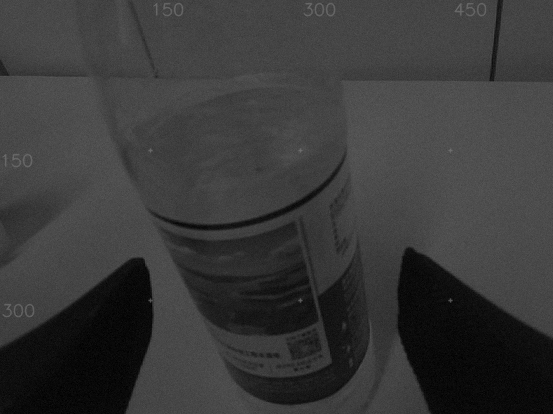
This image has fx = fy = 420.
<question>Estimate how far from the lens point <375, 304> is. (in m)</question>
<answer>approx. 0.224 m</answer>
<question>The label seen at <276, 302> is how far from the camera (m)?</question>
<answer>approx. 0.122 m</answer>
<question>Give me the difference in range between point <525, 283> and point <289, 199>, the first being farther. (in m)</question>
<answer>approx. 0.109 m</answer>
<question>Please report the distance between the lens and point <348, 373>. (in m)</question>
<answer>approx. 0.154 m</answer>
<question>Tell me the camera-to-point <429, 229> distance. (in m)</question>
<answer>approx. 0.258 m</answer>
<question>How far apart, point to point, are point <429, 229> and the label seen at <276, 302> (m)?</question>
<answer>approx. 0.164 m</answer>
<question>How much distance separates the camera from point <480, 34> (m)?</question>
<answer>approx. 0.379 m</answer>
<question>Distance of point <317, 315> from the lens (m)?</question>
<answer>approx. 0.130 m</answer>
